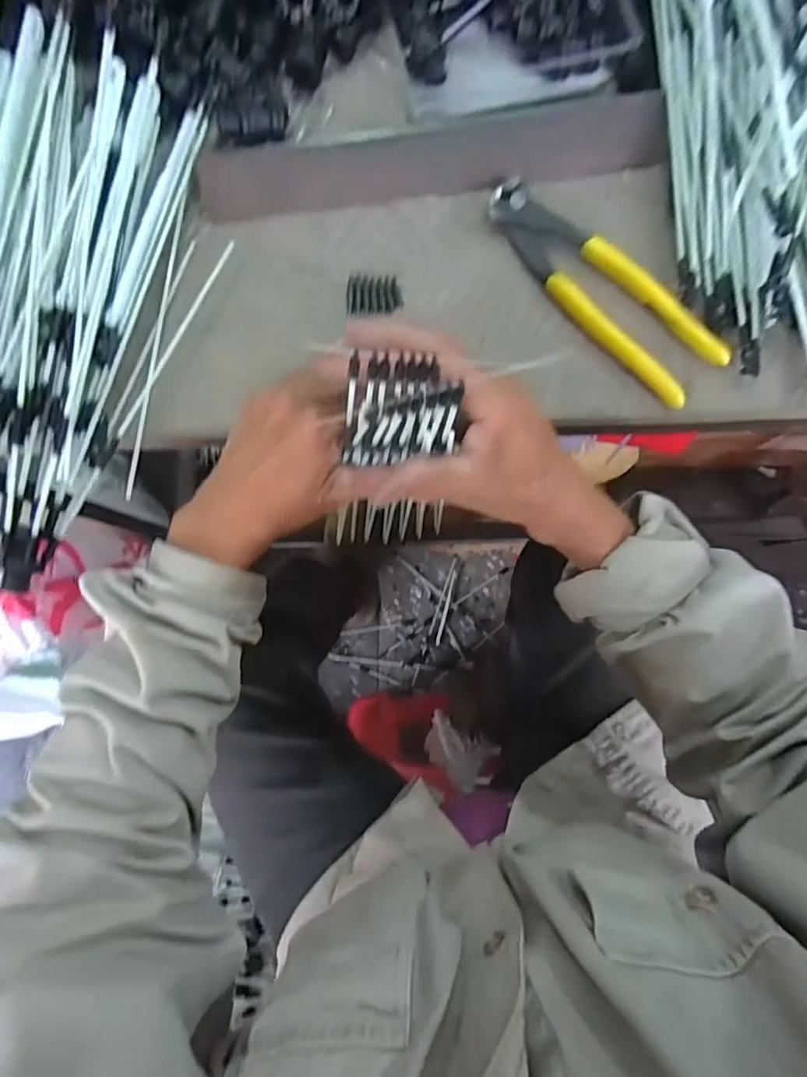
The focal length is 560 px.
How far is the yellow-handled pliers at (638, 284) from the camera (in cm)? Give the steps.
Edges: (504, 180), (715, 367)
True size parallel to the image plane ~ 16.6 cm
Size in the image = sqrt((715 - 504)**2 + (367 - 180)**2) = 282 px
Distance = focal length * true size / size in the image = 560 * 16.6 / 282 = 33.0 cm
